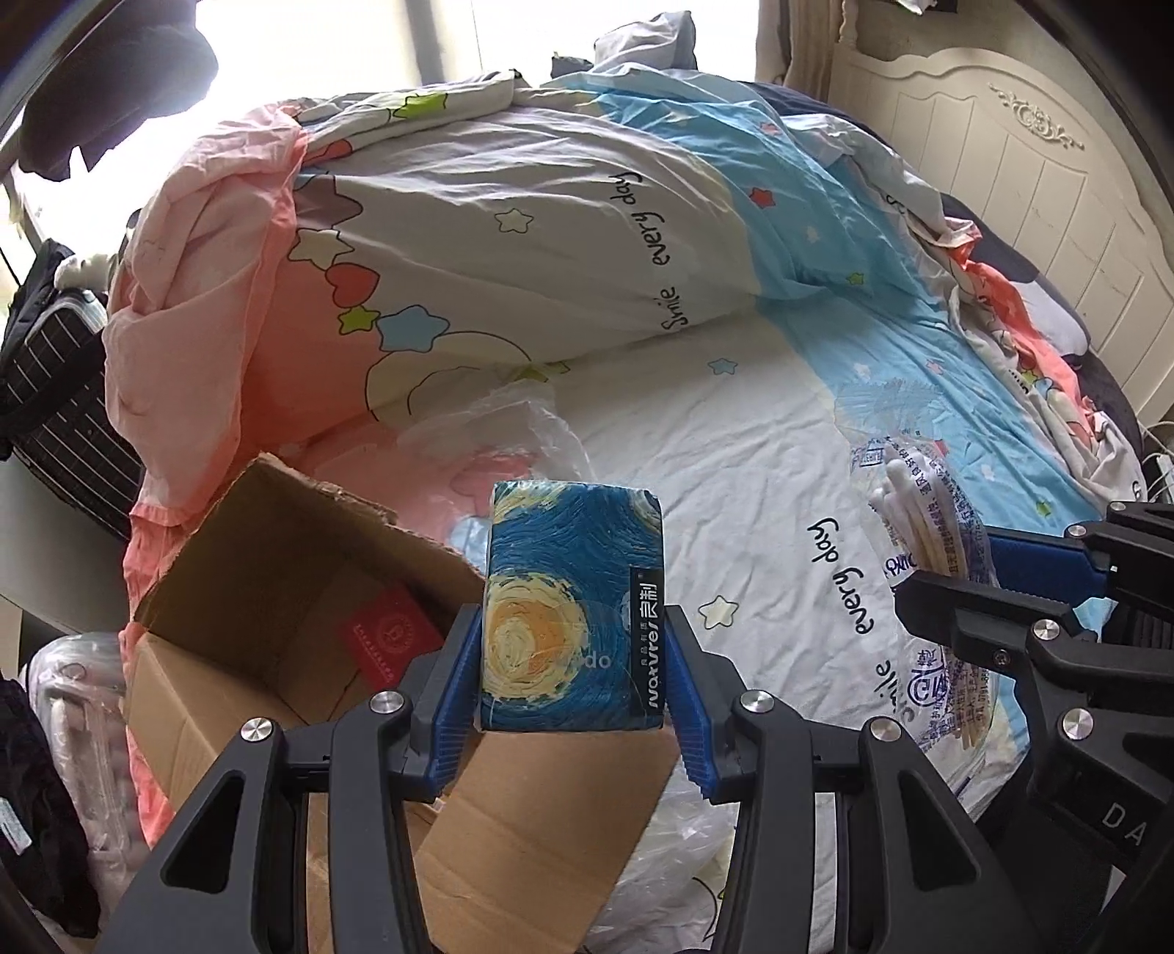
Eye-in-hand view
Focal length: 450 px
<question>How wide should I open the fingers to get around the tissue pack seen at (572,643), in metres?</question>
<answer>0.043 m</answer>
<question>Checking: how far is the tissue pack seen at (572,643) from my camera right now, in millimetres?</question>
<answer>99 mm</answer>
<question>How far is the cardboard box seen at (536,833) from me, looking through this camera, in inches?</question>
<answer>5.1 in</answer>
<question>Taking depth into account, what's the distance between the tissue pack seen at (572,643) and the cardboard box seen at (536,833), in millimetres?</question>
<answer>94 mm</answer>
